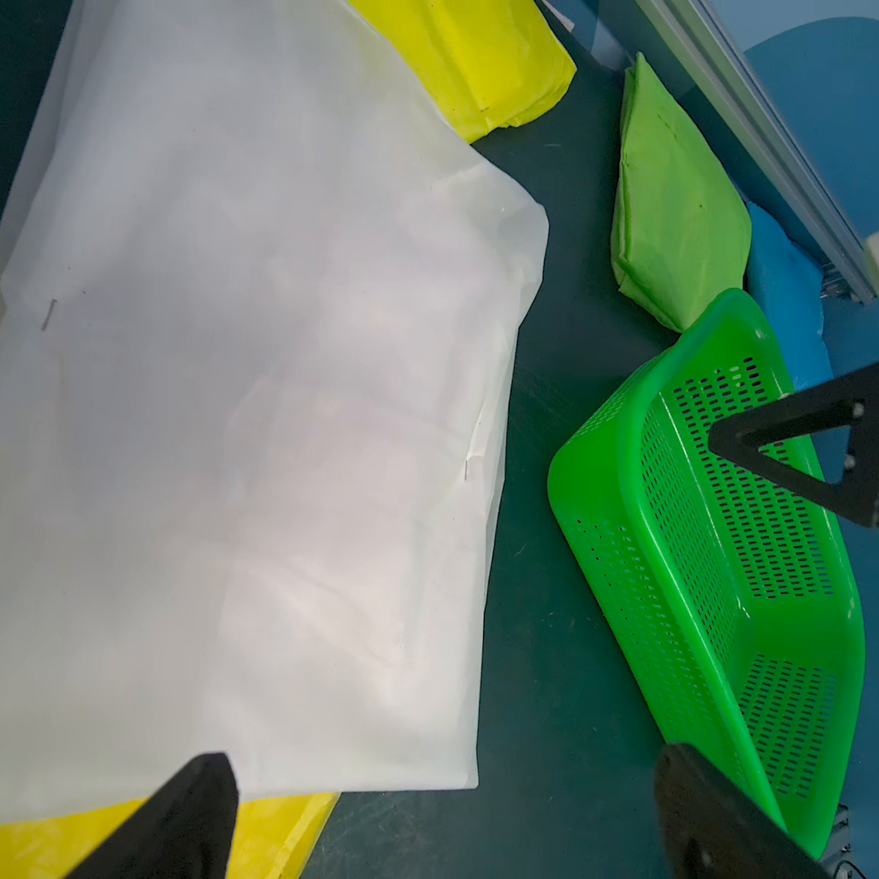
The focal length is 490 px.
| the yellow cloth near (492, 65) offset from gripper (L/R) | Right: 3.0cm |
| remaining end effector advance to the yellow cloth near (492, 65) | 34.8cm |
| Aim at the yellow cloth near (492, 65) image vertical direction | Up |
